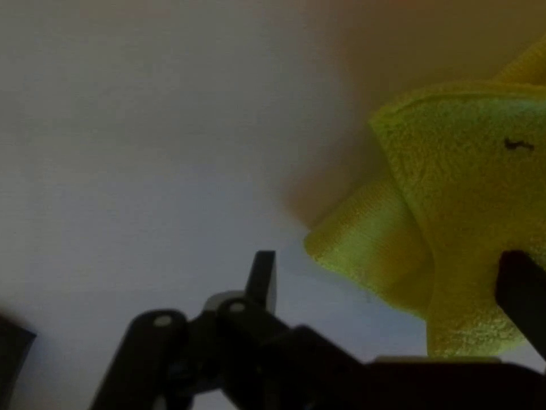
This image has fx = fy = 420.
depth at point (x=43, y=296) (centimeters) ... 30
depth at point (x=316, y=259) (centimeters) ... 20
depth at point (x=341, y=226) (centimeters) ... 19
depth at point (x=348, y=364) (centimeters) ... 8
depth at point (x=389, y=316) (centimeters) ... 22
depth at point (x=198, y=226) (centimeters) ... 23
